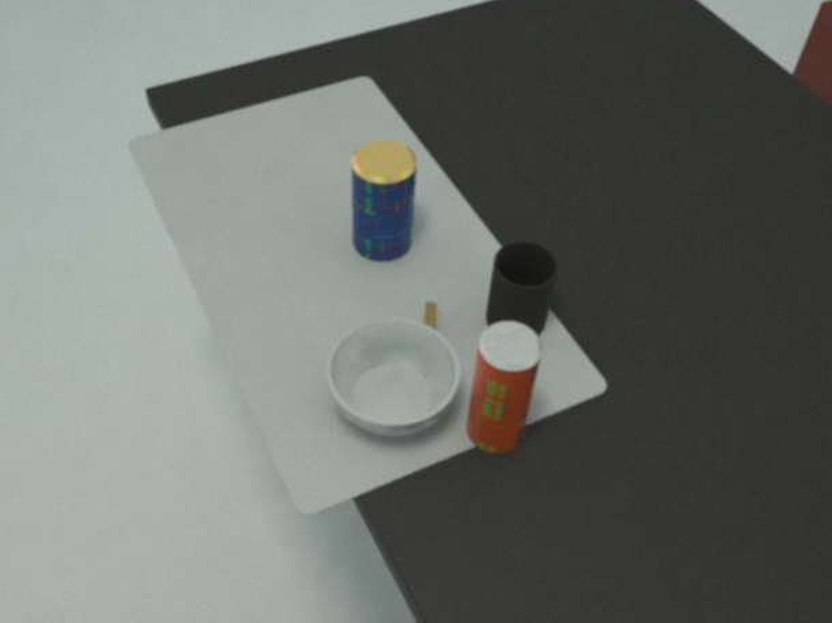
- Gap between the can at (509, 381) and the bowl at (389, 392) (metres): 0.013 m
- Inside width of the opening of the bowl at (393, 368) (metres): 0.114 m
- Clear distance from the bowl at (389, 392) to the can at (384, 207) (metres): 0.116 m
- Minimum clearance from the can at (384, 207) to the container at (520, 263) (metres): 0.110 m
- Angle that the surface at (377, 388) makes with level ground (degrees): 0°
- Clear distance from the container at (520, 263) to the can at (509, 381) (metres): 0.083 m
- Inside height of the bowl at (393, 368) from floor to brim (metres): 0.043 m
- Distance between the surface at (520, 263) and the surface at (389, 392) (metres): 0.189 m
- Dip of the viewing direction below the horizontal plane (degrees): 50°
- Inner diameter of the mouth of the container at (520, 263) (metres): 0.058 m
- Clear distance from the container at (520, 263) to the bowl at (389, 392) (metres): 0.072 m
